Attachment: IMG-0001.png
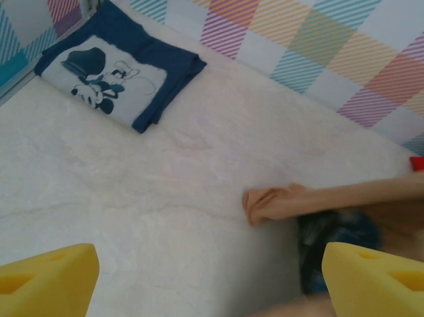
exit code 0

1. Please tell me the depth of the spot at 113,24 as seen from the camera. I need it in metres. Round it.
about 0.50 m
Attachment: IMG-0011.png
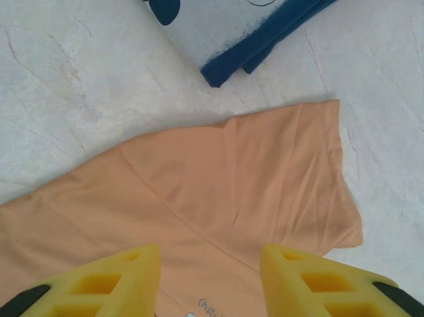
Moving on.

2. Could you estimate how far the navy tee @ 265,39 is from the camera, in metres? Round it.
about 0.20 m
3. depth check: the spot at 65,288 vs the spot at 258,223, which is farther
the spot at 258,223
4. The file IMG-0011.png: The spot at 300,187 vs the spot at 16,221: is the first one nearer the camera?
no
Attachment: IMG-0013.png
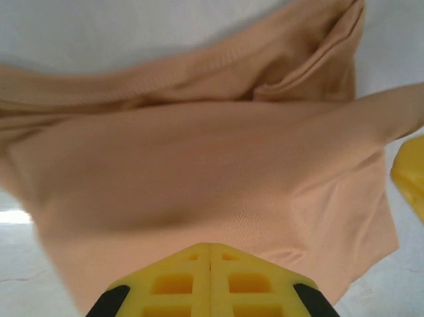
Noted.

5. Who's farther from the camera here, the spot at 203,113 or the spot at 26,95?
the spot at 203,113
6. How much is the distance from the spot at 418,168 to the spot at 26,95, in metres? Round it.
about 0.16 m
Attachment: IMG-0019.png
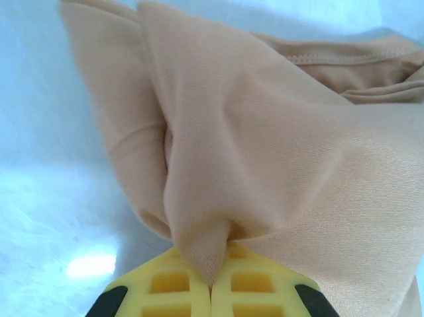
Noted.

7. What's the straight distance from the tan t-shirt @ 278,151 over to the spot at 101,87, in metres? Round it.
about 0.09 m
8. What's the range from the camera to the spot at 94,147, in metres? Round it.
about 0.13 m
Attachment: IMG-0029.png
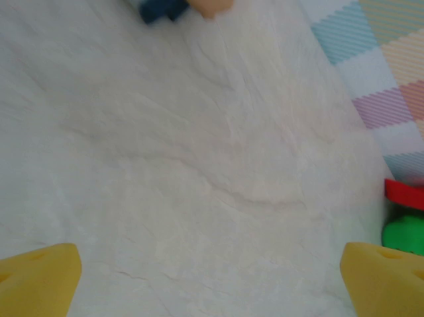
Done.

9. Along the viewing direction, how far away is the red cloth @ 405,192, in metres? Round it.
about 0.53 m
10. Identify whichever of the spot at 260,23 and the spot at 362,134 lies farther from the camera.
the spot at 362,134
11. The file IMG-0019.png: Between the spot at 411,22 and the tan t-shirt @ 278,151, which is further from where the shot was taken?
the spot at 411,22
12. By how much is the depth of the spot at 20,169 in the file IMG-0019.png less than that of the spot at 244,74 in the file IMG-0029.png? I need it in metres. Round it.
0.21 m
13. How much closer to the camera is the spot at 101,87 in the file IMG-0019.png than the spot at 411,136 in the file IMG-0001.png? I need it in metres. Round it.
0.46 m
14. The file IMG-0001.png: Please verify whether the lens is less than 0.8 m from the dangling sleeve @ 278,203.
yes
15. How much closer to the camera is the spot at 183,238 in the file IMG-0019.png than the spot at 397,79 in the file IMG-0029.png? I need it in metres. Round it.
0.37 m
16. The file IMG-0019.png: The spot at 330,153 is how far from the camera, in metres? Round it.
about 0.12 m
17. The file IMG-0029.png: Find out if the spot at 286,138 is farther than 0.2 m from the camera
yes
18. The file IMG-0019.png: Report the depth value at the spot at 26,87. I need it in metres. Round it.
about 0.12 m
